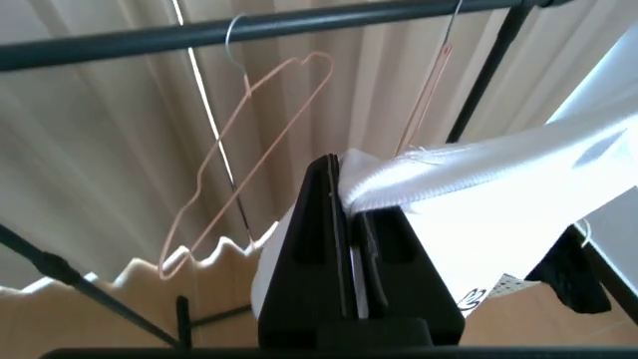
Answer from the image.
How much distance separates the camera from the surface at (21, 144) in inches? Judging by eye, the surface at (21, 144) is 29.9 inches from the camera.
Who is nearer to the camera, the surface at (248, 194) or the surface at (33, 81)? In the comparison between the surface at (248, 194) and the surface at (33, 81), the closer to the camera is the surface at (33, 81).
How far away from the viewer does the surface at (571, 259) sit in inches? The distance between the camera and the surface at (571, 259) comes out to 41.5 inches.
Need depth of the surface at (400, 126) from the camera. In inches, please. From the viewpoint of this photo, the surface at (400, 126) is 45.3 inches away.
